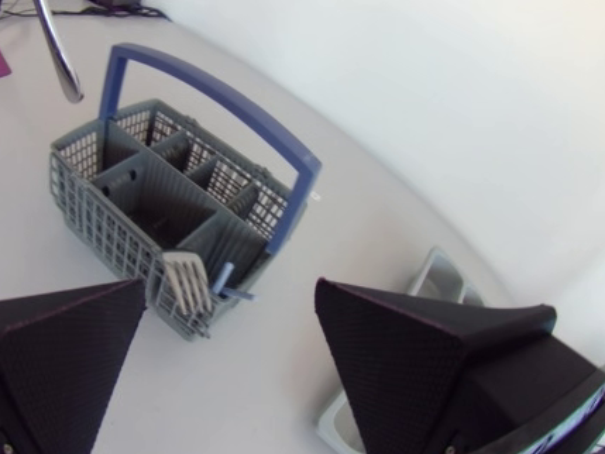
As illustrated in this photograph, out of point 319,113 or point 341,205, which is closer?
point 341,205

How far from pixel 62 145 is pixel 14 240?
137 millimetres

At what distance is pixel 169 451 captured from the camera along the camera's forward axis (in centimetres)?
22.2

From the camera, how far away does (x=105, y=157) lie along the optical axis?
0.981 feet

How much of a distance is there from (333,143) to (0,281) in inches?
25.63

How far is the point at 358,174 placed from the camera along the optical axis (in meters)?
0.650

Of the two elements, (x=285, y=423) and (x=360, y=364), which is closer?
(x=360, y=364)

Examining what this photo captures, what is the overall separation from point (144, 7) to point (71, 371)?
1.139m

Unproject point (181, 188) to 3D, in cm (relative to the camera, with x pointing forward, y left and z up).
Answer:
(28.1, 11.2, 3.6)

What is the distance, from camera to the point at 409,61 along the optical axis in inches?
23.43

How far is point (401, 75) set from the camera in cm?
62.0

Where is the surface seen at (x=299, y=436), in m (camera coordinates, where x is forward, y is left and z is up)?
(0.288, -0.009, -0.221)

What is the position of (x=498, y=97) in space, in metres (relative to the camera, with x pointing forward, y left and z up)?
(0.537, -0.422, 0.247)

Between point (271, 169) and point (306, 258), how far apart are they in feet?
0.566

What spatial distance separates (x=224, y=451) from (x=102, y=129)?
34.8 centimetres

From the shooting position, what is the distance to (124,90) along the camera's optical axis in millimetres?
494

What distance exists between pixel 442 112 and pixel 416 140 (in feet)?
0.296

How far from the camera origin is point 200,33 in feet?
2.583

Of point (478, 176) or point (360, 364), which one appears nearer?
point (360, 364)

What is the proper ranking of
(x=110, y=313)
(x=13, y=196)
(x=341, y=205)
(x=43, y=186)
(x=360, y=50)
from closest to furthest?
(x=110, y=313), (x=13, y=196), (x=43, y=186), (x=341, y=205), (x=360, y=50)

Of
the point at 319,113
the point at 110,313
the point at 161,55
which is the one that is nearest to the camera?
the point at 110,313

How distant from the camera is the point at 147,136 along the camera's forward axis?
1.123 feet

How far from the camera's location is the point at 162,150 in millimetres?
302
